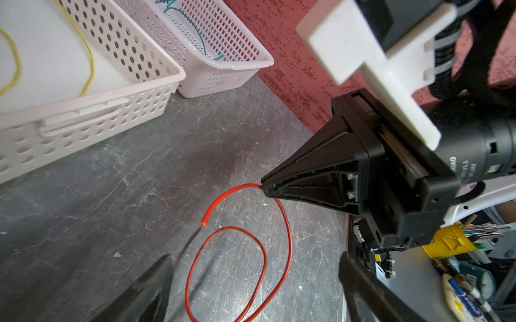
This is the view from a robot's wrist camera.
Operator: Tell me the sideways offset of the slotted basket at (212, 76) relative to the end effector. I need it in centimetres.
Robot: 7.5 centimeters to the left, more or less.
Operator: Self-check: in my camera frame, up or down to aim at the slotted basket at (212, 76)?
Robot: Needs to go up.
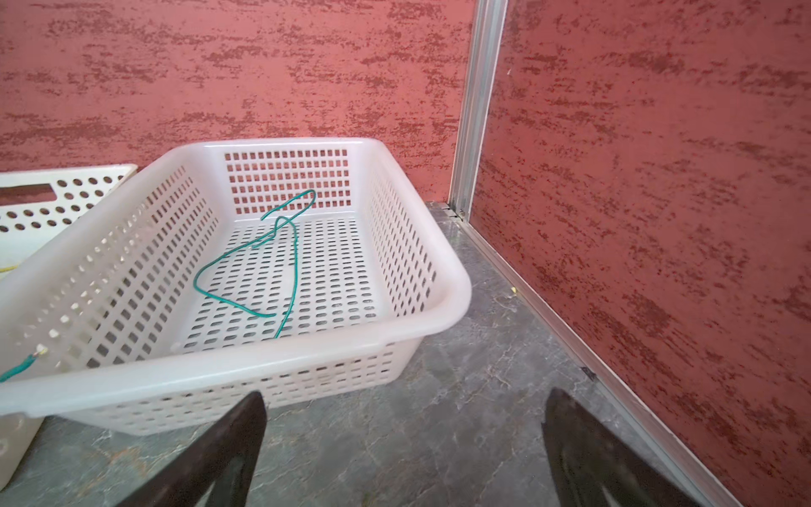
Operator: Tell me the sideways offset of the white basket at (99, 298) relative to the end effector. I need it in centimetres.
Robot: 21.0 centimeters to the left, more or less.
